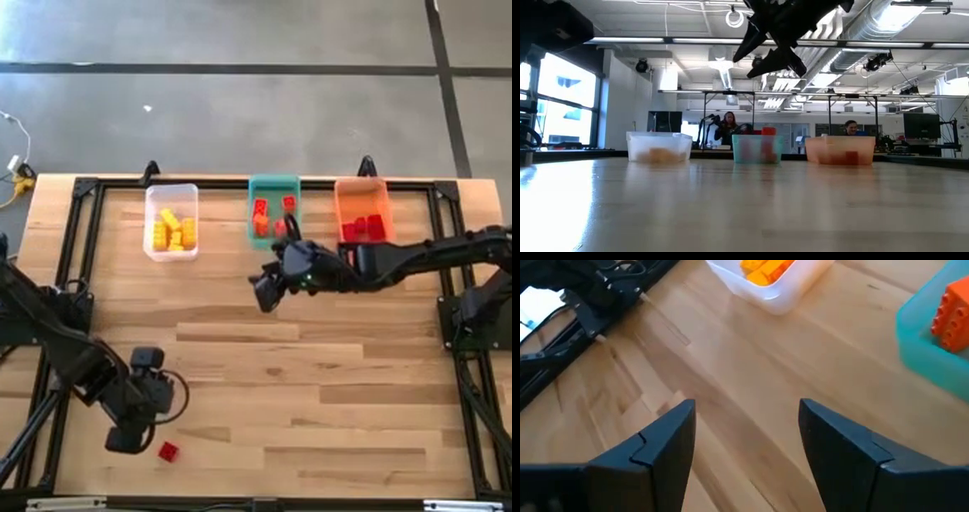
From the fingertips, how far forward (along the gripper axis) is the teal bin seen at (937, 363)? 10.3 centimeters
